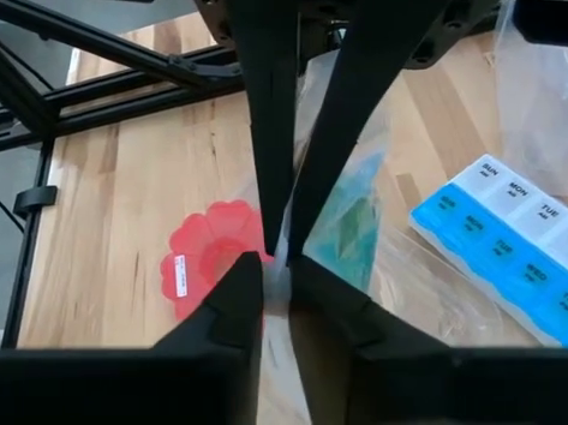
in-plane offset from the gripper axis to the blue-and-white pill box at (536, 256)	216 mm to the right, 80 mm down
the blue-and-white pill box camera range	288 mm
